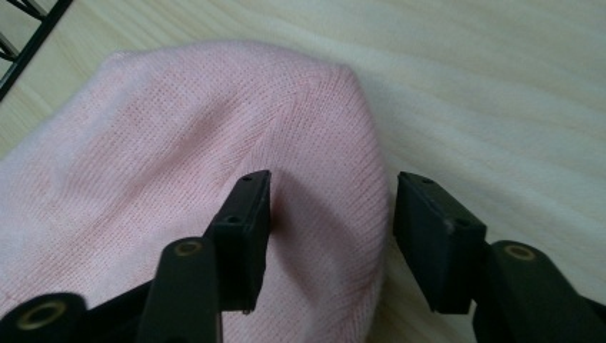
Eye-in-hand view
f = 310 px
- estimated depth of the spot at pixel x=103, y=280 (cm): 12.4
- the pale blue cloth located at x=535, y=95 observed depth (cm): pale blue cloth not visible
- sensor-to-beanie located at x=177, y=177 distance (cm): 11.9
